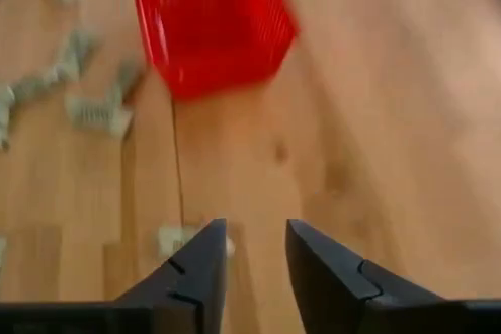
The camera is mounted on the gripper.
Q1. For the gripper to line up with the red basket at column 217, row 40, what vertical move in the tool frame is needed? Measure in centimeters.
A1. Up 7.0 cm

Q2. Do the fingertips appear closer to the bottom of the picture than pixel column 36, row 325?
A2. No

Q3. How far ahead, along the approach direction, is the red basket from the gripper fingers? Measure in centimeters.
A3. Approximately 23.3 cm

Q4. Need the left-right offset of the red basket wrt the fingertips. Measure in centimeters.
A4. Left 2.5 cm

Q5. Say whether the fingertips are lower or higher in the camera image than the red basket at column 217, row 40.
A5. Lower

